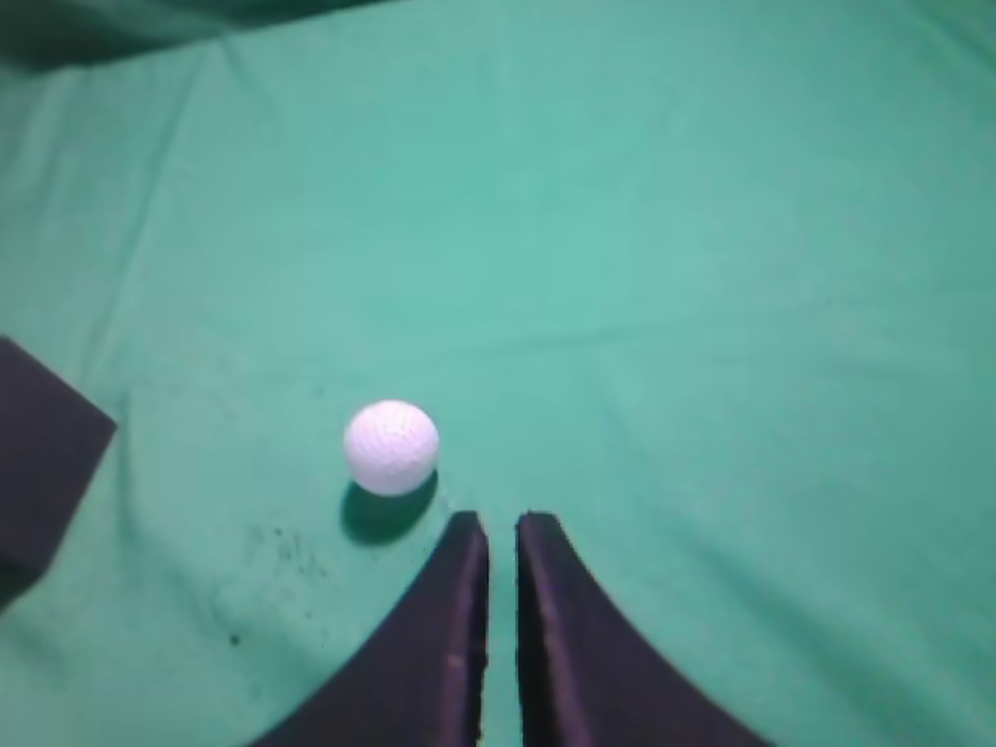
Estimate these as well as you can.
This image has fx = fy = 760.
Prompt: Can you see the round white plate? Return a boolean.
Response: false

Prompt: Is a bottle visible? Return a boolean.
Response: false

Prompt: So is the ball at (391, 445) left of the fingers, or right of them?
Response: left

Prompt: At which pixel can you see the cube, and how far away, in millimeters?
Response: (39, 452), 337mm

